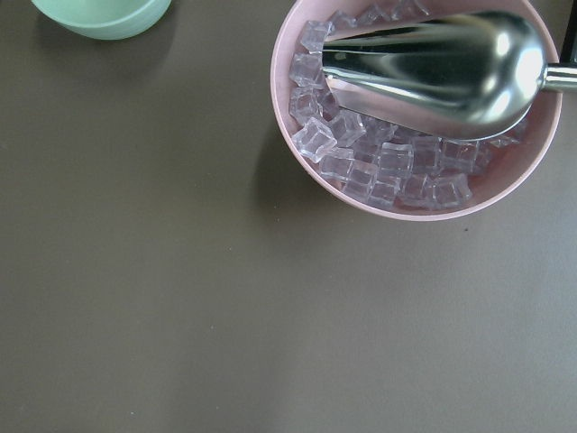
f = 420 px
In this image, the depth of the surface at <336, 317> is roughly 14.0 in.
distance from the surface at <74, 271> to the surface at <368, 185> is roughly 10.4 in
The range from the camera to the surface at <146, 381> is 13.8 in.
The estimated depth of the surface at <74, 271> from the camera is 14.4 in.
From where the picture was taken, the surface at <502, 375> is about 13.6 in away.
